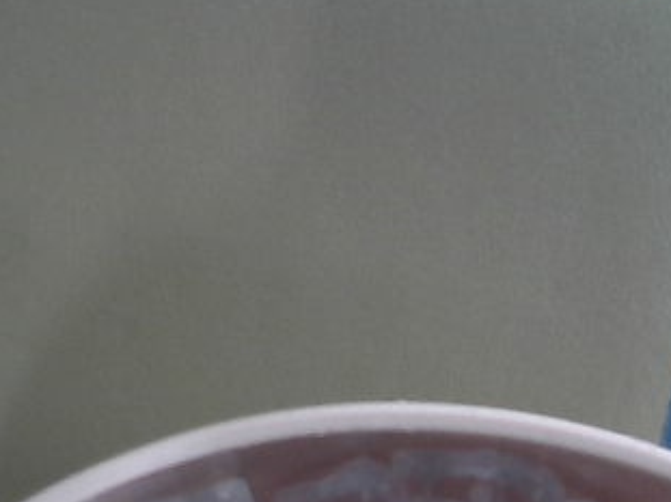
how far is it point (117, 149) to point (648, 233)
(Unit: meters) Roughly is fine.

0.12

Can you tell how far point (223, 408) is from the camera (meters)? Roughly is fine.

0.23

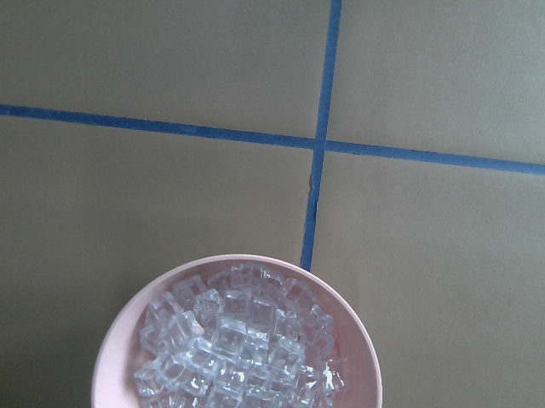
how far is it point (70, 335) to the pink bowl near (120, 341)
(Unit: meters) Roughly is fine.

0.11

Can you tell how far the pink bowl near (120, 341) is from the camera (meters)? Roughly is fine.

0.29

